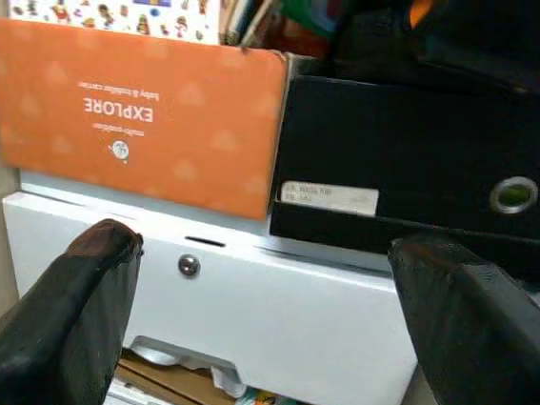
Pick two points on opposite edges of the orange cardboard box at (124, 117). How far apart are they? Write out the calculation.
Actual span ≈ 13.2 cm
Edges: (114, 186), (136, 37)
Span in pixels = sqrt((136 - 114)^2 + (186 - 37)^2) = 151 px
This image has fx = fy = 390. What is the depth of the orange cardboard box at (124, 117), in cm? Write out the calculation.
Depth = focal length * actual span / span in pixels = 390 * 13.2 / 151 = 34.1 cm
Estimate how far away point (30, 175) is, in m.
0.40
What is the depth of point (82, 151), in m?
0.36
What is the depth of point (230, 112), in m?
0.30
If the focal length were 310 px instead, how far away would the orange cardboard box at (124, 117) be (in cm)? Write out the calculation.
Depth = focal length * actual span / span in pixels = 310 * 13.2 / 151 = 27.1 cm
